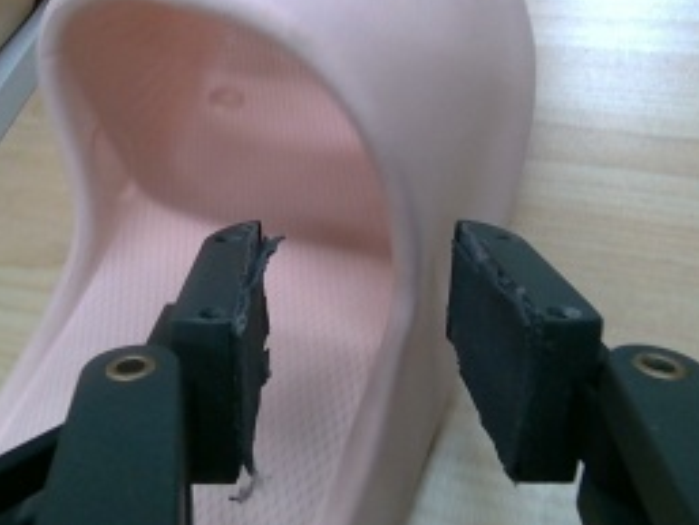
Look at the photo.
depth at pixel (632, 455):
6.3 cm
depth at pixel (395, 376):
9.9 cm
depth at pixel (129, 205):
16.6 cm
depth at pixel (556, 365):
7.3 cm
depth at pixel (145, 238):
16.8 cm
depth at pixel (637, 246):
15.3 cm
